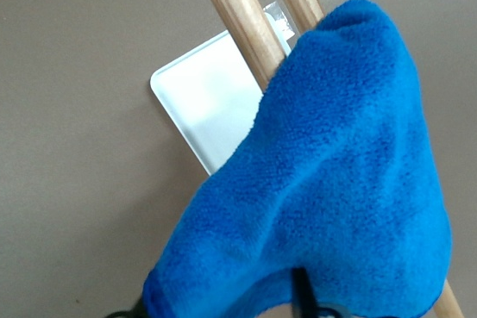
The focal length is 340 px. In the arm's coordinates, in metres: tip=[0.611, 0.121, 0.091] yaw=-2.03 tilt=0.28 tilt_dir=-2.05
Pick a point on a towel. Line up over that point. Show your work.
Towel: at (329, 190)
Spot straight below the gripper: (232, 285)
Offset right in the image ≈ 0.028 m
Offset up in the image ≈ 0.054 m
Image right, in the arm's axes = (cos(yaw), sin(yaw)) = (cos(-2.03), sin(-2.03)) = (-0.443, -0.896)
Image up, in the arm's axes = (-sin(yaw), cos(yaw)) = (0.896, -0.443)
Move = offset right × image right + offset up × image up = 0.028 × (-0.443, -0.896) + 0.054 × (0.896, -0.443) = (0.036, -0.049) m
Goal = tip + move = (0.611, 0.121) + (0.036, -0.049) = (0.647, 0.072) m
Length of the move = √(0.036² + (-0.049)²) = 0.061 m
Lined up before moving (within 0.02 m)? 0.061 ≥ 0.02, so no
